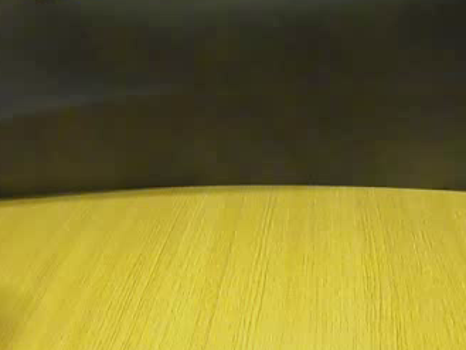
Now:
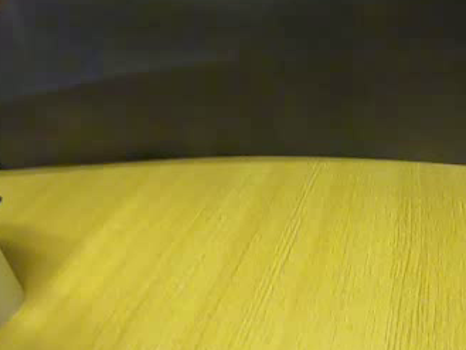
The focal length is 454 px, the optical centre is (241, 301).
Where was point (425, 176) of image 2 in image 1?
[381, 203]
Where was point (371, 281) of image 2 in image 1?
[350, 329]
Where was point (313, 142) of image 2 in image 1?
[265, 170]
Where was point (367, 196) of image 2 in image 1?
[328, 230]
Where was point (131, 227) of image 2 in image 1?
[85, 275]
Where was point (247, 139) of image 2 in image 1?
[195, 169]
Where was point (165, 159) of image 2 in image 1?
[106, 190]
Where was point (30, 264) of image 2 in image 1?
out of view
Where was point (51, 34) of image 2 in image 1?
out of view
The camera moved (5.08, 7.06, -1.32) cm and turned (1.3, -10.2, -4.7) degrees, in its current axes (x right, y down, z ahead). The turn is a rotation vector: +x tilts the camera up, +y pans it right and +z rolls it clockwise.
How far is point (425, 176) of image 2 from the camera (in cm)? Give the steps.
In image 1: (381, 203)
Lens distortion: too large to triangulate
Estimated depth ≈ 52.9 cm
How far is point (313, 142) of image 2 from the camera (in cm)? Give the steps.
In image 1: (265, 170)
Lens distortion: too large to triangulate
Estimated depth ≈ 58.0 cm
